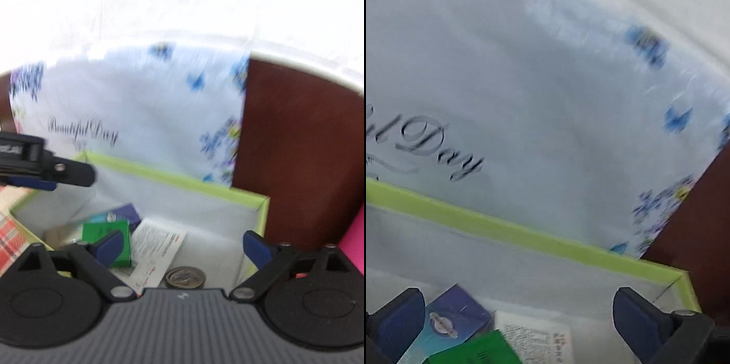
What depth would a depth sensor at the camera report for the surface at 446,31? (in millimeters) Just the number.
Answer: 190
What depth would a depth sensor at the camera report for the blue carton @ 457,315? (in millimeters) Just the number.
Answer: 263
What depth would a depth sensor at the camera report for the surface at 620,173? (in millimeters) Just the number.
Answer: 261
